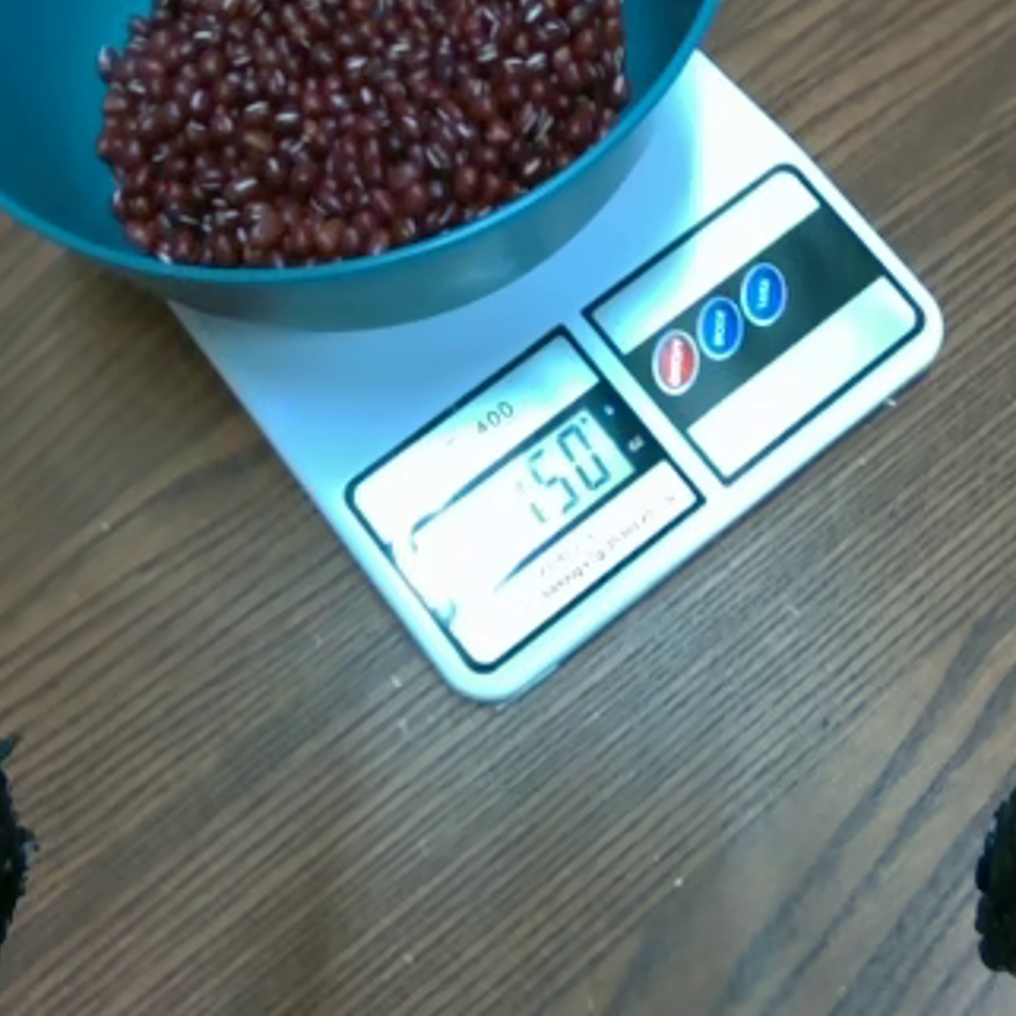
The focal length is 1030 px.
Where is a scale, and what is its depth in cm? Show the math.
Pixel: (530, 441)
Opposite edges: (327, 517), (806, 158)
Size in the image = sqrt((806 - 327)^2 + (517 - 158)^2) = 599 px
Physical size ≈ 15.1 cm
Distance = focal length * physical size / size in the image = 1030 * 15.1 / 599 = 26.0 cm
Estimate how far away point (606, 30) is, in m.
0.244
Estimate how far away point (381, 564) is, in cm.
24.2
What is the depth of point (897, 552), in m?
0.252
